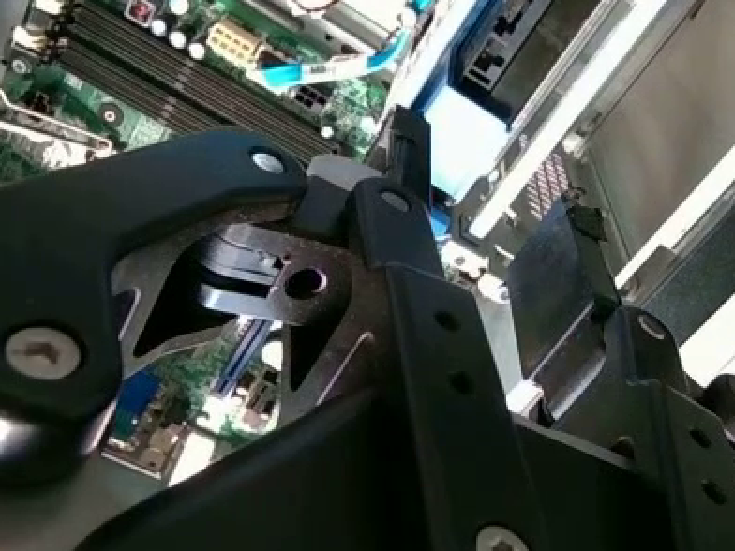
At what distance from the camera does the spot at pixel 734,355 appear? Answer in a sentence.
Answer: That's 41 centimeters.
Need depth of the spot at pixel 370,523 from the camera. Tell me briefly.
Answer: Close to 7 centimeters.
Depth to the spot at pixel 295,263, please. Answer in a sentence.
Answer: The depth is 11 centimeters.
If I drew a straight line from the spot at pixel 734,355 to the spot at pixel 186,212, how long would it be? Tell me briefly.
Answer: About 40 centimeters apart.
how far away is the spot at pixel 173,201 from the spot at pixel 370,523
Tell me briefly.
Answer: Straight line: 5 centimeters.
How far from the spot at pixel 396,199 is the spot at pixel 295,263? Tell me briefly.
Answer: About 2 centimeters, straight-line.
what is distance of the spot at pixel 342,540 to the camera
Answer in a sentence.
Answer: The camera is 7 centimeters from the spot at pixel 342,540.
